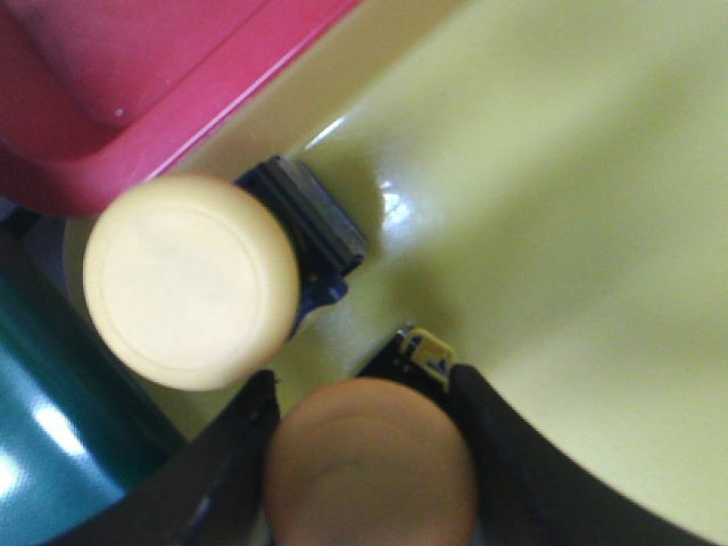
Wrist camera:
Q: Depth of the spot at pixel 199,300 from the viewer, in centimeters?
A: 9.6 cm
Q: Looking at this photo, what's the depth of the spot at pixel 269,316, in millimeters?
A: 95 mm
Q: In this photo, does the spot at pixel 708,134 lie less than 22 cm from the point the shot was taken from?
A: yes
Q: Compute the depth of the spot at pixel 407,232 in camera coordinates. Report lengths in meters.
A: 0.166 m
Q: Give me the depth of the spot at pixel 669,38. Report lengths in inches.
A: 5.8 in
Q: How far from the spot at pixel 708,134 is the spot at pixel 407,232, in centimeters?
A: 8.4 cm
